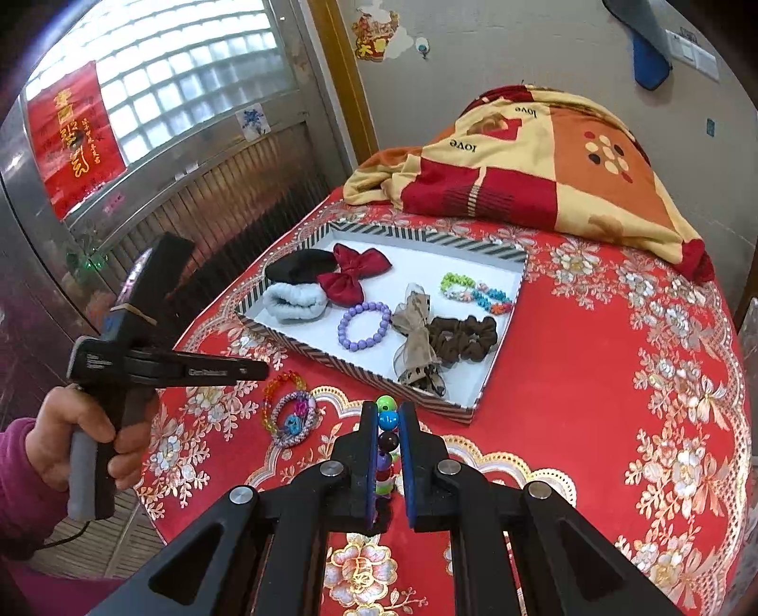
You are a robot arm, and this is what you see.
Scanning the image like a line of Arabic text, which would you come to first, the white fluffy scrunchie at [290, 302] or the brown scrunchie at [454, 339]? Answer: The brown scrunchie
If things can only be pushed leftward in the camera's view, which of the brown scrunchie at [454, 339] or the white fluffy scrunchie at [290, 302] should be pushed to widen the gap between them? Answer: The white fluffy scrunchie
